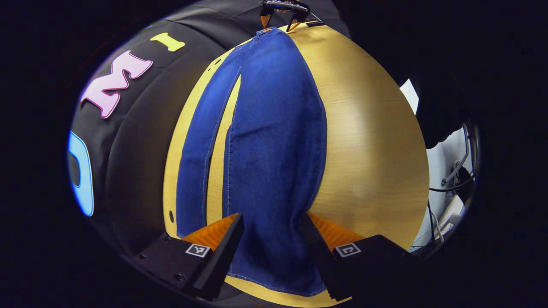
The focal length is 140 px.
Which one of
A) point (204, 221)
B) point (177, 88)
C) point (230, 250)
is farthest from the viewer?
point (177, 88)

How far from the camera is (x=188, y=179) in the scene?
0.983 feet

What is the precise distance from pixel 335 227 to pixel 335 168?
0.246 feet

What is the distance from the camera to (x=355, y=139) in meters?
0.14

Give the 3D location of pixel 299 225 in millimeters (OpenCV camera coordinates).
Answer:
(30, 94, 142)

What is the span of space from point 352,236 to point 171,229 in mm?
552

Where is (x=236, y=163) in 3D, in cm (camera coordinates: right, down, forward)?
(-5.9, 1.2, 21.5)

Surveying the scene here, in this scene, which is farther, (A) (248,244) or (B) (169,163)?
(B) (169,163)

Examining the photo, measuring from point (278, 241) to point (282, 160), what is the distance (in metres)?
0.12

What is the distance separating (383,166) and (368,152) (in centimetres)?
2.6

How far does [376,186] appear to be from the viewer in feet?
0.38

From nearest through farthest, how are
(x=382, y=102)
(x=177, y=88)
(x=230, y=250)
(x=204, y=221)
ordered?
(x=230, y=250) → (x=382, y=102) → (x=204, y=221) → (x=177, y=88)

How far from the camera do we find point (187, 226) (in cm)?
26.1

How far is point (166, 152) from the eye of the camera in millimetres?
471

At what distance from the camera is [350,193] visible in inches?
5.10

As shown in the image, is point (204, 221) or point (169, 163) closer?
point (204, 221)

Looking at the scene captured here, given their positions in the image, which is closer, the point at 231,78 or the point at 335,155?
the point at 335,155

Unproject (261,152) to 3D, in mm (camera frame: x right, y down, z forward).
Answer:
(-16, -6, 192)

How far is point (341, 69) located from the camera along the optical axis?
170mm

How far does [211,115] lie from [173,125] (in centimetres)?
35.5

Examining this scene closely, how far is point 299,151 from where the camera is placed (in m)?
0.17

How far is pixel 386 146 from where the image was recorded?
0.12m

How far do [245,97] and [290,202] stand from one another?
233mm
